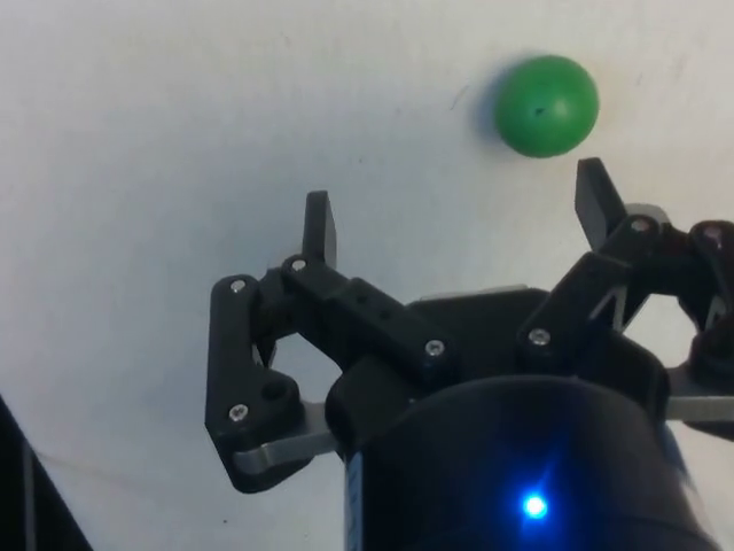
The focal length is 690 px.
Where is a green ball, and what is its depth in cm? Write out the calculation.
Pixel: (547, 106)
Edge pixels: (492, 106), (599, 106)
Size in the image = 599 - 492 = 107 px
Real size ≈ 4.4 cm
Depth = focal length * real size / size in the image = 690 * 4.4 / 107 = 28.4 cm
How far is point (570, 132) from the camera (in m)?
0.30
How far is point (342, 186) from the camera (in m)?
0.36
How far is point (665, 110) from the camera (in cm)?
33.0
